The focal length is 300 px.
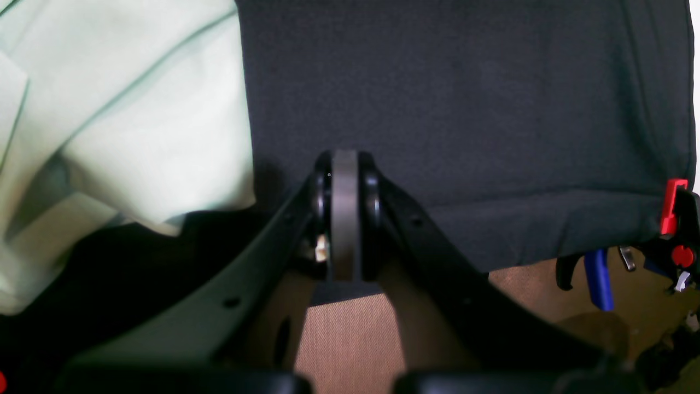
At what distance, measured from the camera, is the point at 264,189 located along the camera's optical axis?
16.4cm

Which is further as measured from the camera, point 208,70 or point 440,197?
point 440,197

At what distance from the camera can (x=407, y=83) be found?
0.18 m

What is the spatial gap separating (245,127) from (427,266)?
125mm

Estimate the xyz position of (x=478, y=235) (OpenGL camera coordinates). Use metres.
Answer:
(0.093, -0.028, -0.217)

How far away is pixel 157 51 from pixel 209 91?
0.03 m

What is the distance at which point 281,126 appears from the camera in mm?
160

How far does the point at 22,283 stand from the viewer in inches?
5.24

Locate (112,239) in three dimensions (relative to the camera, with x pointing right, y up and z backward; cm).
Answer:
(-11.6, -2.1, -14.6)

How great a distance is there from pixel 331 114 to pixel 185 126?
0.244ft

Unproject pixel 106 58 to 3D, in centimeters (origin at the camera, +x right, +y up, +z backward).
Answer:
(-10.7, 6.1, -13.1)

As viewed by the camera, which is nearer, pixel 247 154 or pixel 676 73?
pixel 247 154

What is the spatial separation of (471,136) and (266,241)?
16.9cm

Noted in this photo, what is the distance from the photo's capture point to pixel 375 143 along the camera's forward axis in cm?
17.9

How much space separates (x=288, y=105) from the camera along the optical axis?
16.0 centimetres

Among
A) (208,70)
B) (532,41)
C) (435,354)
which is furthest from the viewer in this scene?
(532,41)

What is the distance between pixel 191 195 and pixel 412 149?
0.419 ft

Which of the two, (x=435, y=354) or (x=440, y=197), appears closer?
(x=435, y=354)

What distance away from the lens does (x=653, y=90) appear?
0.819 feet

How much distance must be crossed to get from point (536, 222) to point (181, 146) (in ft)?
0.81

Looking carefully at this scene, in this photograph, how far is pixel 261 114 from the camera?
0.512 feet

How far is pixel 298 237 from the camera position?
0.08 metres

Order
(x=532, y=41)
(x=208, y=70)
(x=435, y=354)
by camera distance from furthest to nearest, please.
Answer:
(x=532, y=41) > (x=208, y=70) > (x=435, y=354)
